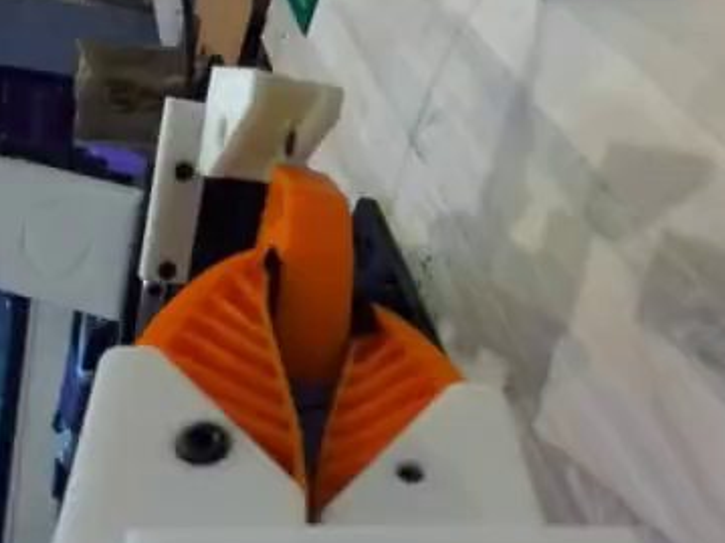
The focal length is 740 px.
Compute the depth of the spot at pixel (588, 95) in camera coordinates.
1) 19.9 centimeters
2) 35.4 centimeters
2

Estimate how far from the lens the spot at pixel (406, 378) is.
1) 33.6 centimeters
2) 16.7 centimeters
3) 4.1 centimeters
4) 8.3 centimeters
2

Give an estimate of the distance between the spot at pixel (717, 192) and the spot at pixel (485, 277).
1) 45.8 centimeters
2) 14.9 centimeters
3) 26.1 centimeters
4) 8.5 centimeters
2

